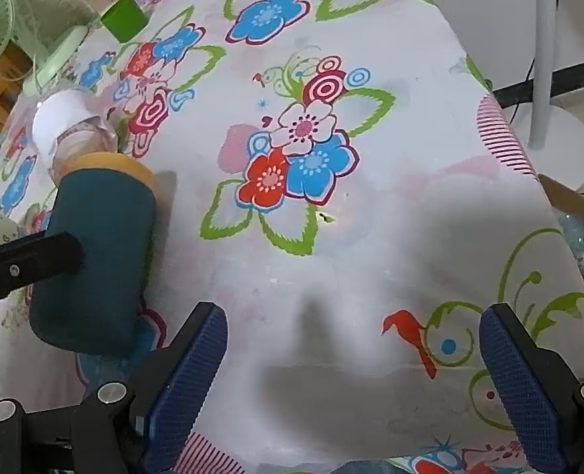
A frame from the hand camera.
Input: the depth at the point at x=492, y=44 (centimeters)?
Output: 77.0
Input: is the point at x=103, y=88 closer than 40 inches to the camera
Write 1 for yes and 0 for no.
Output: 1
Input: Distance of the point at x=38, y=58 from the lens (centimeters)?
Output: 59.8
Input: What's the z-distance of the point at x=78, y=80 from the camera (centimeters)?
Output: 49.2
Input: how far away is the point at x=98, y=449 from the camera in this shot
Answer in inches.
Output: 2.5
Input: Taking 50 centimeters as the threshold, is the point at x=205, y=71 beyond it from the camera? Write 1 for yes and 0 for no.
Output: 0
